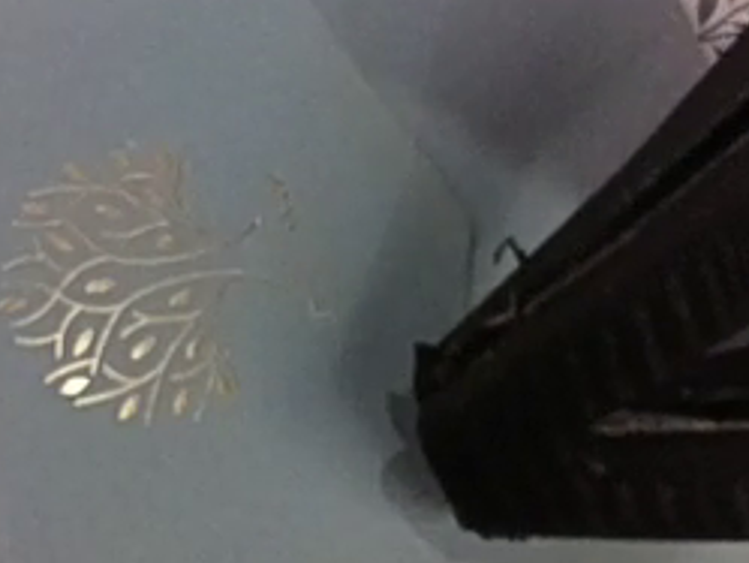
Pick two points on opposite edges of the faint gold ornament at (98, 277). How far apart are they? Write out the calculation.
Actual size ~ 2.3 cm
Endpoints: (11, 260), (221, 301)
Size in the image = sqrt((221 - 11)**2 + (301 - 260)**2) = 214 px
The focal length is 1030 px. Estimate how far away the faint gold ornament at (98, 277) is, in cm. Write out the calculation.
Distance = focal length * actual size / size in the image = 1030 * 2.3 / 214 = 11.1 cm
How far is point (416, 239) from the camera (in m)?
0.12
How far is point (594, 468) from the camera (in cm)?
9.2
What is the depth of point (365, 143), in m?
0.12
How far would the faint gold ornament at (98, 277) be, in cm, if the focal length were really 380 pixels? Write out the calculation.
Distance = focal length * actual size / size in the image = 380 * 2.3 / 214 = 4.1 cm
